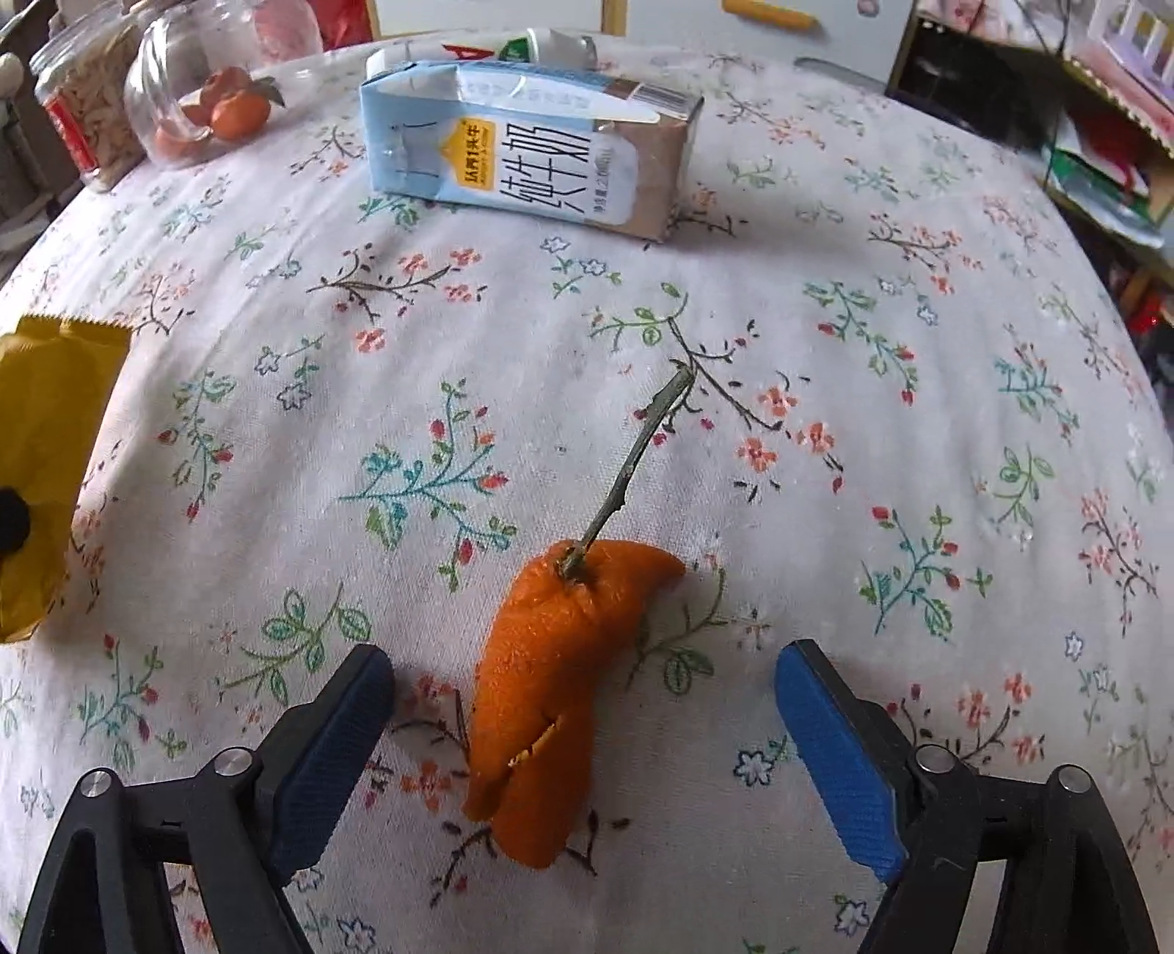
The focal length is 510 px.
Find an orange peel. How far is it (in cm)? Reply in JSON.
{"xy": [547, 676], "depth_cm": 9.3}
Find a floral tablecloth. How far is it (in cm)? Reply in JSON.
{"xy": [918, 309], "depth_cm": 15.4}
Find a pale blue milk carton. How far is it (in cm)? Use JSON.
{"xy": [529, 147], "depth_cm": 14.2}
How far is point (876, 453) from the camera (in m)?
0.132
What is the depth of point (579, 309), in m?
0.149
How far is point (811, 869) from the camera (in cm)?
8.9
